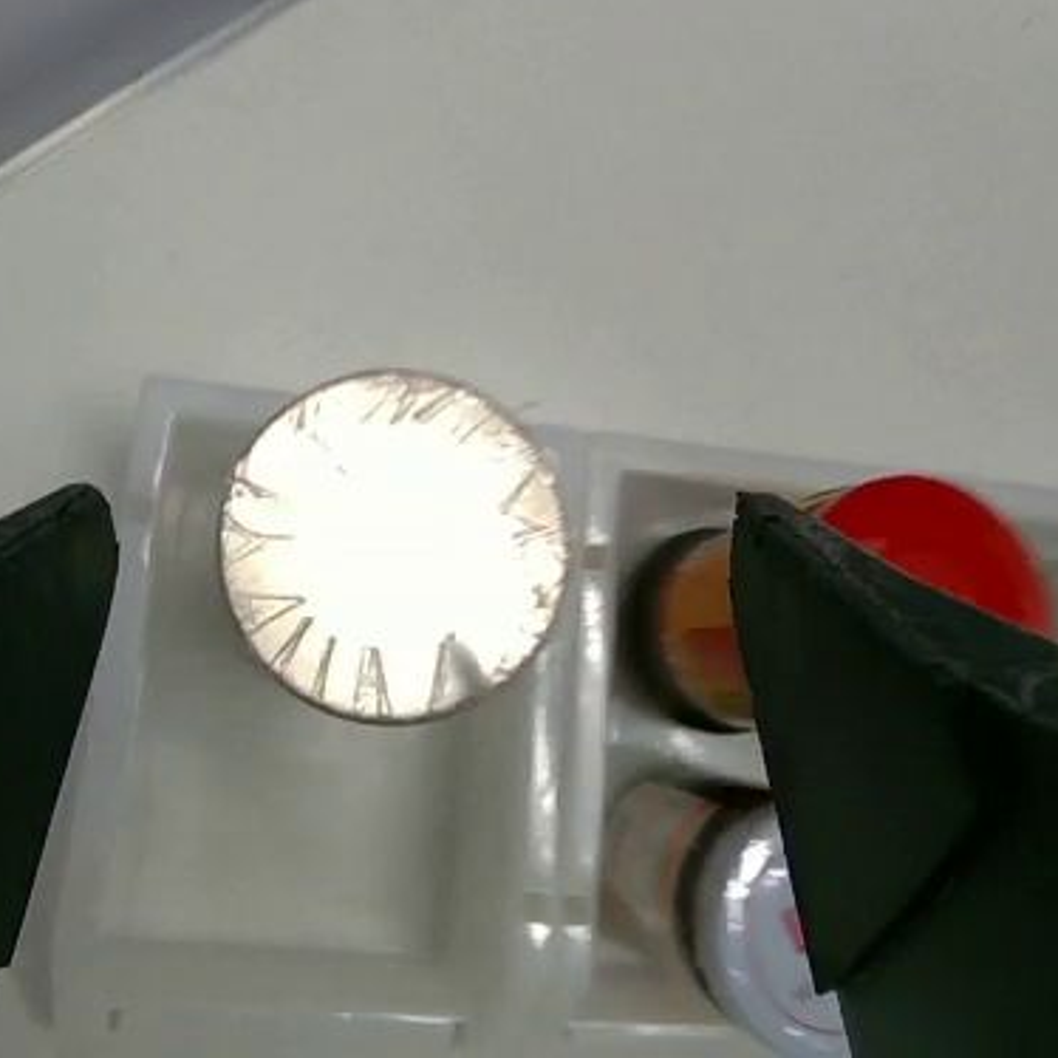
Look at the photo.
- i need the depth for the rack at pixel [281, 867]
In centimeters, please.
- 33 cm
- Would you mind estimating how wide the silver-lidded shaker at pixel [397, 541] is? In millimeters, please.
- 63 mm
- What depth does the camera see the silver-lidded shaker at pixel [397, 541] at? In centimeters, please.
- 21 cm
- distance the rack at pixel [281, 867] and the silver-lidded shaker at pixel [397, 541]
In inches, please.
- 7 in
